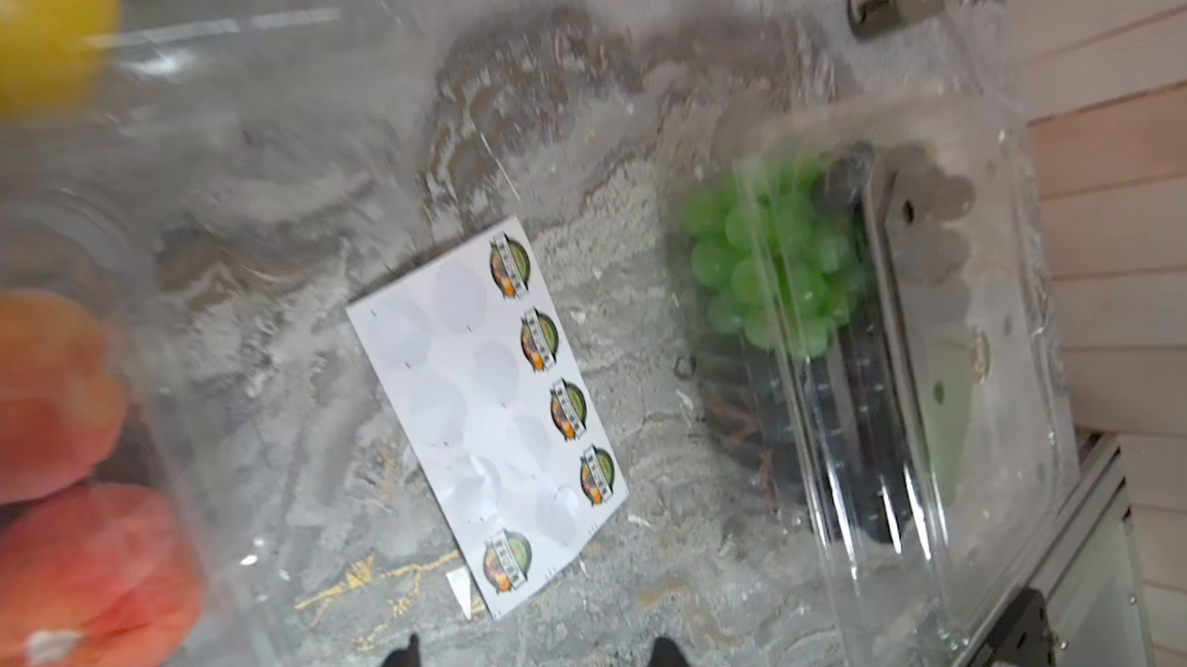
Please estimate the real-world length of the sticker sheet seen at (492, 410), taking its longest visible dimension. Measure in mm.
120
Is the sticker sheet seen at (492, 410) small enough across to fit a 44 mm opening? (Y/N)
N
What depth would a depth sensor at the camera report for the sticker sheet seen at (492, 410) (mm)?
226
